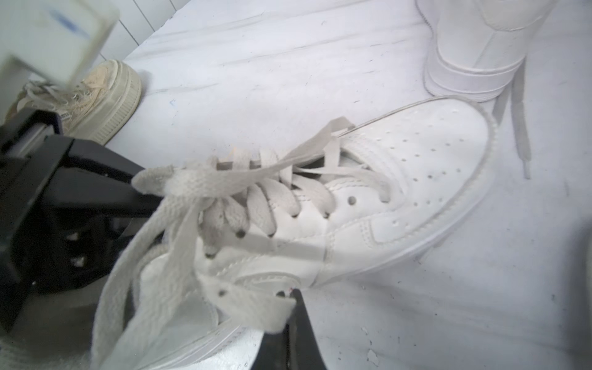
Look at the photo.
- Please report the distance between the lens and the shoe near (416,179). I need it in inches. Just the number.
= 4.3
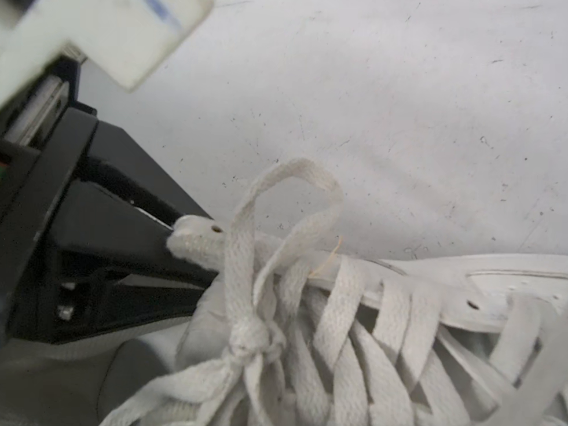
- Please report the distance between the lens and the spot at (324,371). I need it in inches. Just the number.
= 4.4
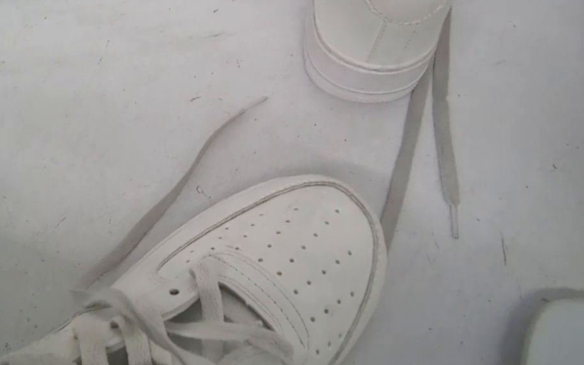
- Please report the distance between the lens and the spot at (151,333). I need it in inches. Just the number.
= 6.4
